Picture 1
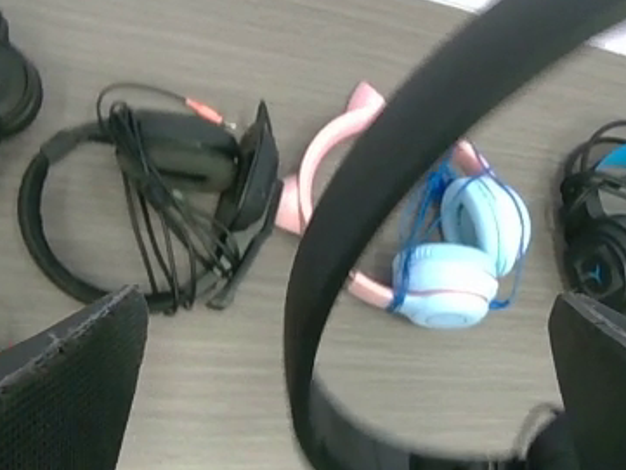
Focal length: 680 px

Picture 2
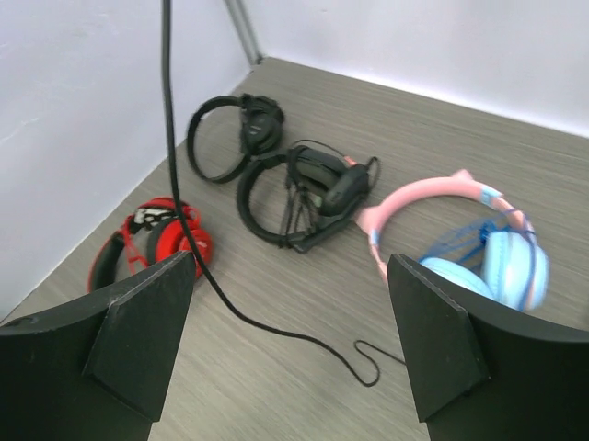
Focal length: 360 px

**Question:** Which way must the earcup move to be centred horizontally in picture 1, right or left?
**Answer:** Left.

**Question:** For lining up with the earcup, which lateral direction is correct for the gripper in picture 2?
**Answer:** Right.

